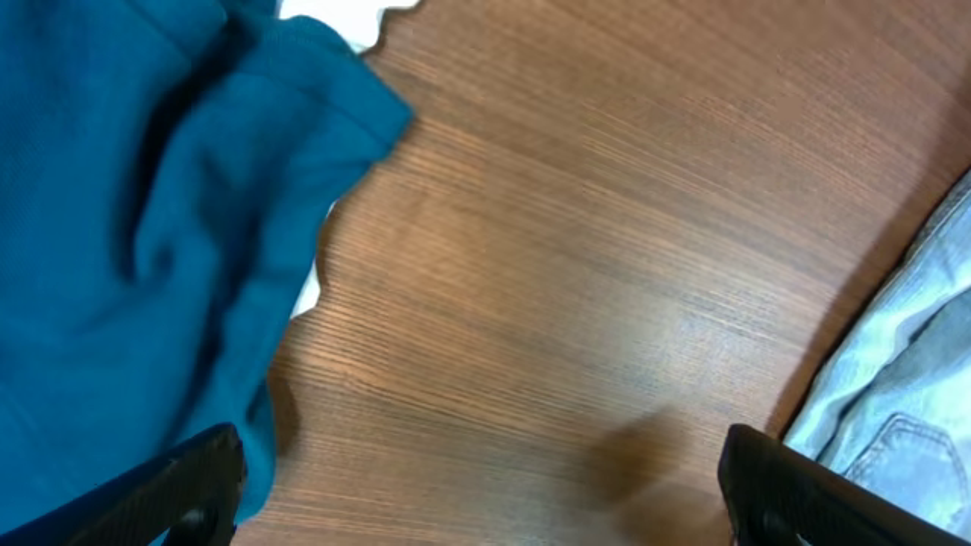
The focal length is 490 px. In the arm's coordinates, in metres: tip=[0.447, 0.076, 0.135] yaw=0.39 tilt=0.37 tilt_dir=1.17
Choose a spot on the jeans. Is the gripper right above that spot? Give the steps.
Jeans: pixel (911, 378)
Going straight down, the gripper lands at: (403, 285)
Error right in the image ≈ 0.332 m
Error up in the image ≈ -0.077 m
Image right, in the arm's axes = (cos(yaw), sin(yaw)) = (cos(0.39), sin(0.39)) = (0.925, 0.380)
Image up, in the arm's axes = (-sin(yaw), cos(yaw)) = (-0.380, 0.925)
Move = error right × image right + error up × image up = 0.332 × (0.925, 0.380) + (-0.077) × (-0.380, 0.925) = (0.336, 0.055) m
New position = tip + move = (0.447, 0.076) + (0.336, 0.055) = (0.783, 0.131) m
Length of the move = √(0.336² + 0.055²) = 0.340 m
Lined up (within 0.02 m)? 0.340 ≥ 0.02, so no
